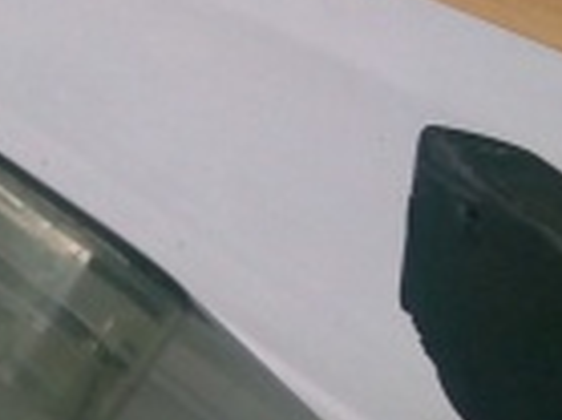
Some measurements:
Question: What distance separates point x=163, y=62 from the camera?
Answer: approx. 12.5 inches

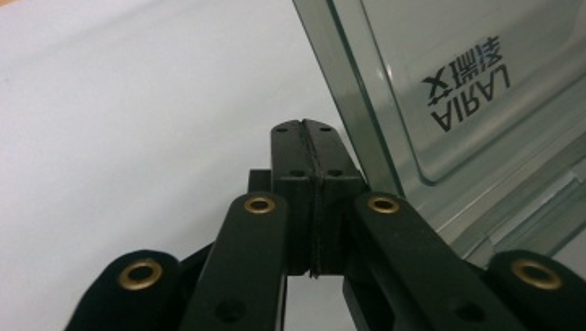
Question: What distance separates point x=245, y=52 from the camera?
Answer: approx. 6.9 inches

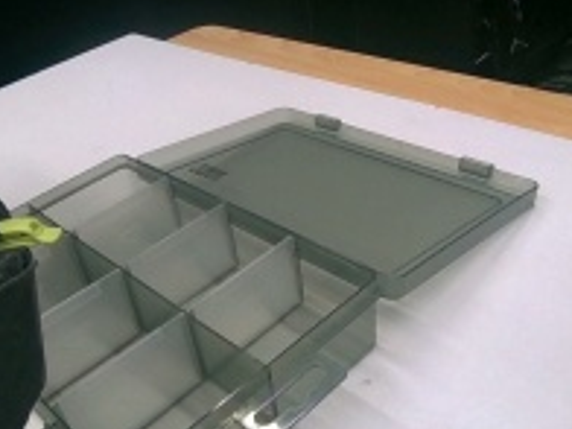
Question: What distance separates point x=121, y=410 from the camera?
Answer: approx. 9.7 inches

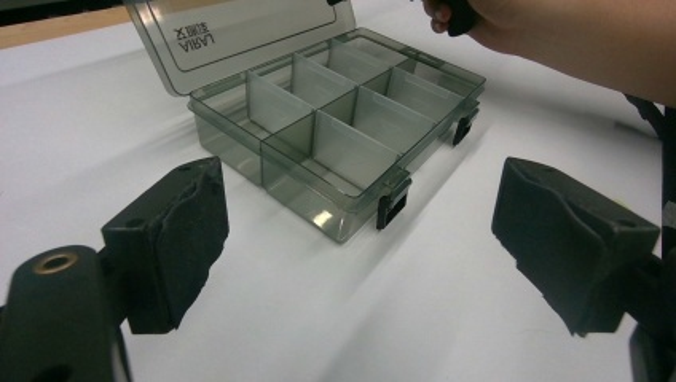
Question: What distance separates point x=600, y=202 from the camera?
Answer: approx. 2.9 inches

